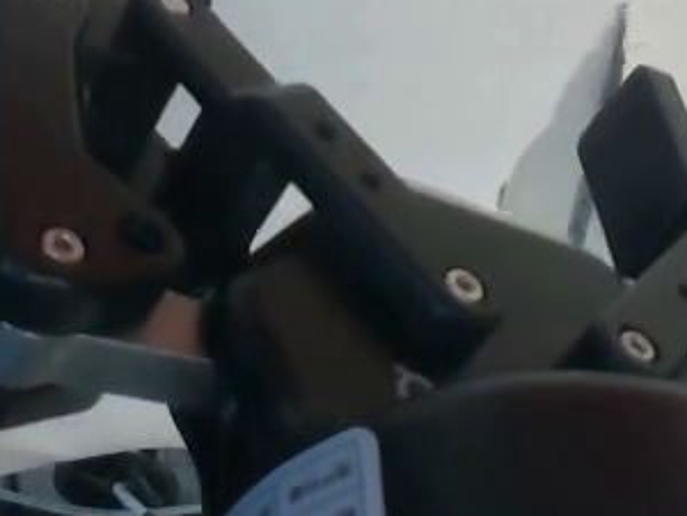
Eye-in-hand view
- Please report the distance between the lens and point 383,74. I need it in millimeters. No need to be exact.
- 553 millimeters.
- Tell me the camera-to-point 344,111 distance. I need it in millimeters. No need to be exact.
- 566 millimeters.
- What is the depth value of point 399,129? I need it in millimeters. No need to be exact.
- 574 millimeters.
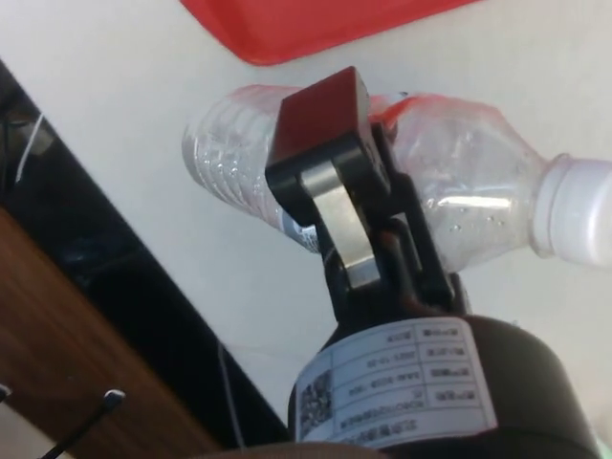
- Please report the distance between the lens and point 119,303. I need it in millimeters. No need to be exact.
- 892 millimeters.
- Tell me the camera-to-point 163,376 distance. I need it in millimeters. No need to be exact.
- 989 millimeters.
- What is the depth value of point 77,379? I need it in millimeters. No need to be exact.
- 1005 millimeters.
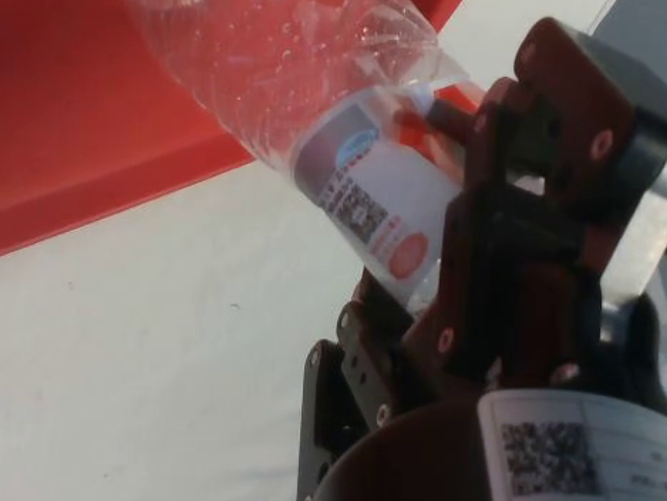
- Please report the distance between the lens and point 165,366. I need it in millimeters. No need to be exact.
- 532 millimeters.
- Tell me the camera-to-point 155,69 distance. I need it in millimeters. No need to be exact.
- 334 millimeters.
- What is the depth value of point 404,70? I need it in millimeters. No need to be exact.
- 231 millimeters.
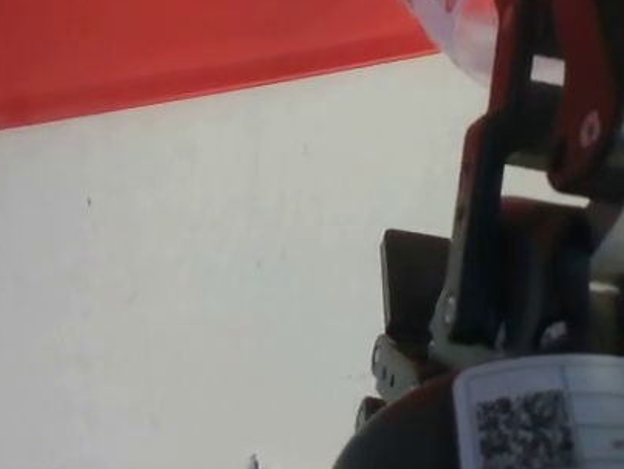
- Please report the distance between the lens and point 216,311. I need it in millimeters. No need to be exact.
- 627 millimeters.
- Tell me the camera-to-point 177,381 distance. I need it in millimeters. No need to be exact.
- 659 millimeters.
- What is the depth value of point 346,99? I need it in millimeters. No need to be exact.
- 546 millimeters.
